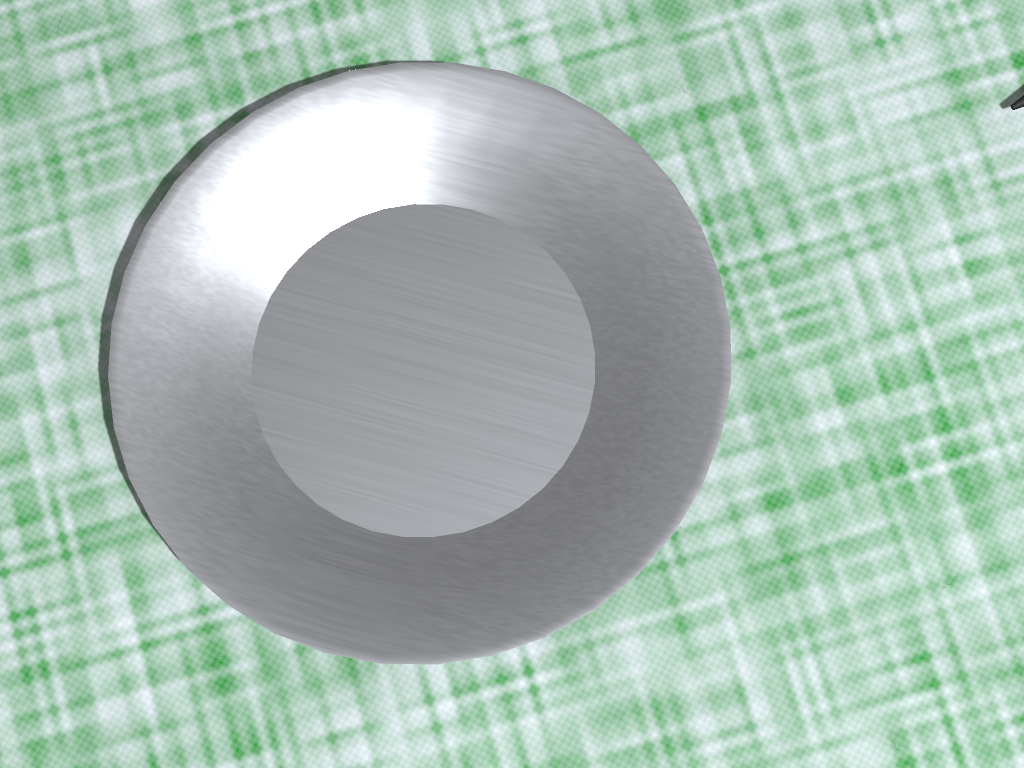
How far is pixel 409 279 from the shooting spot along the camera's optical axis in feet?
2.126

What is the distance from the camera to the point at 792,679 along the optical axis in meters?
0.618

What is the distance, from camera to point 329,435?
63.7 centimetres

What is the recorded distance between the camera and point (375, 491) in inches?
24.89

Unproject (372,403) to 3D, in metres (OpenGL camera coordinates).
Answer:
(-0.041, -0.006, -0.639)

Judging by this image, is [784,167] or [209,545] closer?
[209,545]

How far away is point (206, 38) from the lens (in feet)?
2.211

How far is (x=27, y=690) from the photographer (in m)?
0.626

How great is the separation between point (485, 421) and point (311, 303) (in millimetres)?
63

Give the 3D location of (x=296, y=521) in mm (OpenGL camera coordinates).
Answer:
(-62, -40, -627)

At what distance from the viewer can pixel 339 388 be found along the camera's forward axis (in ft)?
2.101

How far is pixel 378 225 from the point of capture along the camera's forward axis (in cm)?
65.2

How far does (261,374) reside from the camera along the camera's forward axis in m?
0.642

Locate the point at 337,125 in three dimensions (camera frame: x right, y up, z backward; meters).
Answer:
(-0.052, 0.077, -0.648)

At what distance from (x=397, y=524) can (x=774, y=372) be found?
119 millimetres

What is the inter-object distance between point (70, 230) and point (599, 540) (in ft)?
0.616

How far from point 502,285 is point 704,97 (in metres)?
0.086

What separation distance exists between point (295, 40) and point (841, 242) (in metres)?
0.178

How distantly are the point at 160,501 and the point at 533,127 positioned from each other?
154mm
